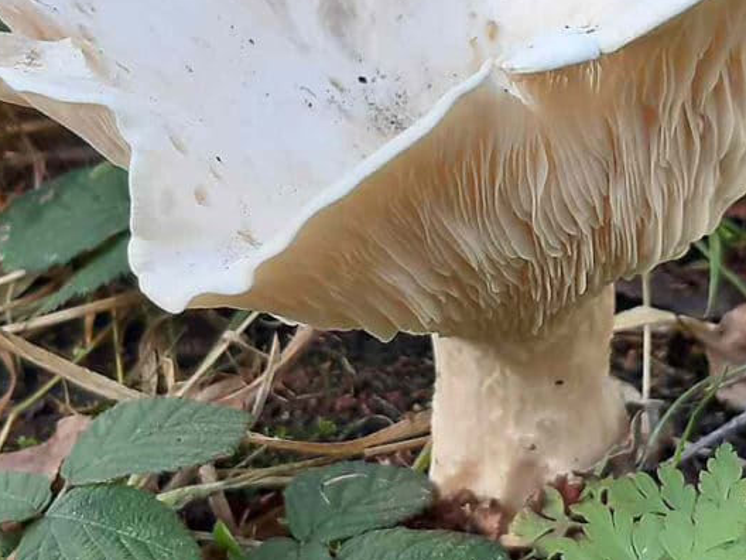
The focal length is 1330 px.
depth reading for the green leaf seen at (654, 545)	270 mm
point-to-point distance the mushroom stem seen at (527, 405)–the green leaf seen at (654, 545)	65 mm
estimated depth of the mushroom stem seen at (527, 405)	327 mm
